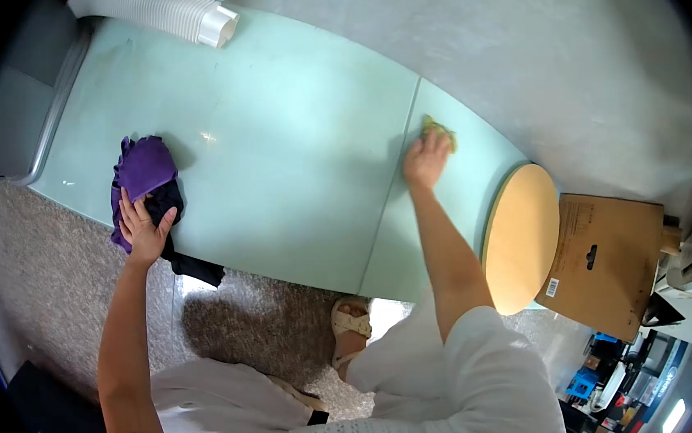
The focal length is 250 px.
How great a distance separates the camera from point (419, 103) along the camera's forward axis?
0.49m

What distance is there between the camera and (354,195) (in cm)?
47.2

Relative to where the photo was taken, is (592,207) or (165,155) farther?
(592,207)

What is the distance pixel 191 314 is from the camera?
0.47 metres

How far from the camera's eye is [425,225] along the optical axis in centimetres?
40.0

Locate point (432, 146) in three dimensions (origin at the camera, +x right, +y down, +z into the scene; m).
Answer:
(0.172, -0.140, 0.470)

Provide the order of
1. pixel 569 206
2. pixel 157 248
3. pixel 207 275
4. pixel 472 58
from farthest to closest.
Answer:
pixel 569 206
pixel 207 275
pixel 472 58
pixel 157 248

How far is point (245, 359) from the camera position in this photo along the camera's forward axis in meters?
0.51

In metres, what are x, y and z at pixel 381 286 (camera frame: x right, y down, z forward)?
(0.072, 0.141, 0.496)

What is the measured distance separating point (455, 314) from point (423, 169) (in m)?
0.26

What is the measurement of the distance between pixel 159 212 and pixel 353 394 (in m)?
0.70

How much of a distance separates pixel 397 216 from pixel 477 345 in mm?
325

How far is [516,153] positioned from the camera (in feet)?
1.98

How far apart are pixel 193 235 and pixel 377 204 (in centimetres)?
35.5

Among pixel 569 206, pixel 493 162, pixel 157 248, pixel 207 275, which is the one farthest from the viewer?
pixel 569 206

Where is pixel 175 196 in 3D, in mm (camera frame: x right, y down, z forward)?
(-286, -36, 352)

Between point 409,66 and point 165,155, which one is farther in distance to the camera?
point 409,66

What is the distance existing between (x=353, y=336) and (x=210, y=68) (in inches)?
24.77

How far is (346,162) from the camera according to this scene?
46.2 cm

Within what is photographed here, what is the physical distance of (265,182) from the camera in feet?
1.40

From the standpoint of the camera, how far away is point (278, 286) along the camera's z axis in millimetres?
529

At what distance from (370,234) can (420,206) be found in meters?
0.12
